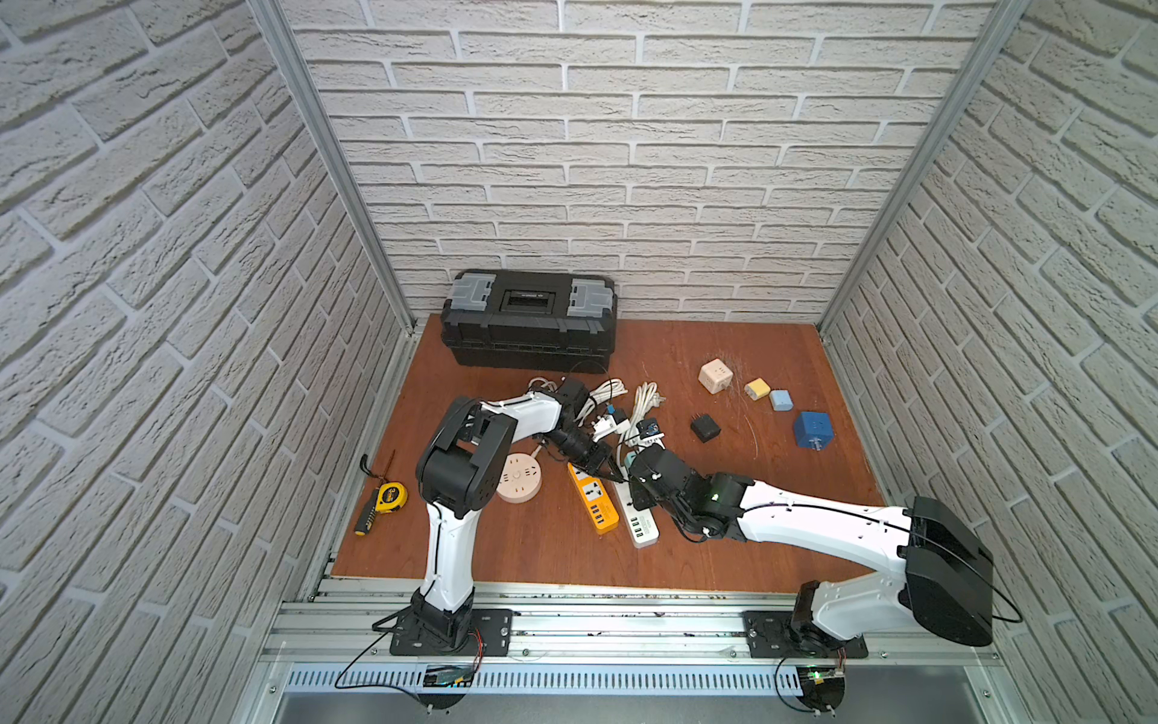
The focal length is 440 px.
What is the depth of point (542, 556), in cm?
84.1
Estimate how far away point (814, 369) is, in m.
1.14
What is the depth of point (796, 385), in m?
1.11
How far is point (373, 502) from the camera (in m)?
0.89
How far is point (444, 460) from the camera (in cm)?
55.7
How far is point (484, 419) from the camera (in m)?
0.60
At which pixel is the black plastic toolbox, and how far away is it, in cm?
(524, 321), 100.0 cm
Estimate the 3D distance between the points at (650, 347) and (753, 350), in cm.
27.9
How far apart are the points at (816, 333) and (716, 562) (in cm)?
73.5
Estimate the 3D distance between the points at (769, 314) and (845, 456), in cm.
45.3
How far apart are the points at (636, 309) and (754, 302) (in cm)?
33.0
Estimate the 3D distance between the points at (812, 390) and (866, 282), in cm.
30.2
